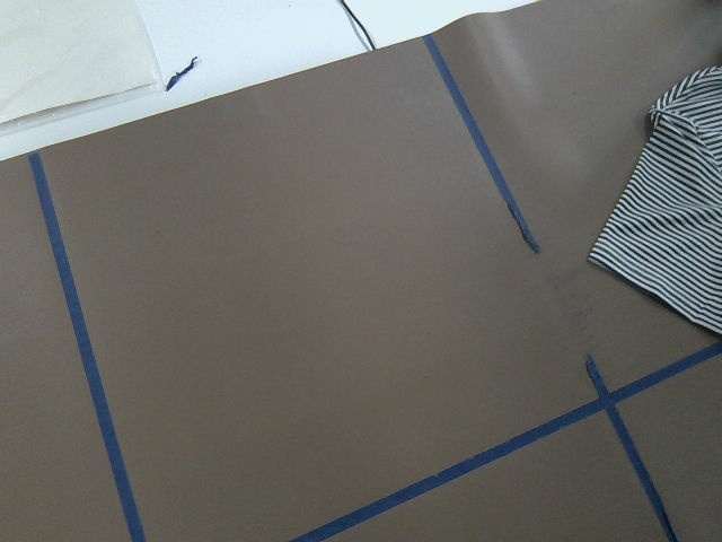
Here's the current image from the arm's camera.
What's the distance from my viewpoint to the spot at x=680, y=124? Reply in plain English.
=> In this image, the depth of the spot at x=680, y=124 is roughly 53.3 centimetres.
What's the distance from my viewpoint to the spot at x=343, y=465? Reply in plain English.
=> In this image, the depth of the spot at x=343, y=465 is roughly 43.1 centimetres.
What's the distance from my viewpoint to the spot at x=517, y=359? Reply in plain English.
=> In this image, the depth of the spot at x=517, y=359 is roughly 46.6 centimetres.
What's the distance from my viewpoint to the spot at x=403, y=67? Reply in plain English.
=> In this image, the depth of the spot at x=403, y=67 is roughly 53.7 centimetres.
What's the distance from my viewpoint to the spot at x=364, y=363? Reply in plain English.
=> In this image, the depth of the spot at x=364, y=363 is roughly 45.4 centimetres.
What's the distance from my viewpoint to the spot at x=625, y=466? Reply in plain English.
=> In this image, the depth of the spot at x=625, y=466 is roughly 44.9 centimetres.
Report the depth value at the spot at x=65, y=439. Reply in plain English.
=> Looking through the camera, the spot at x=65, y=439 is about 41.7 centimetres away.
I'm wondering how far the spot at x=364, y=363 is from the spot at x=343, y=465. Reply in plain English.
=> The straight-line distance between the spot at x=343, y=465 and the spot at x=364, y=363 is 8.5 centimetres.
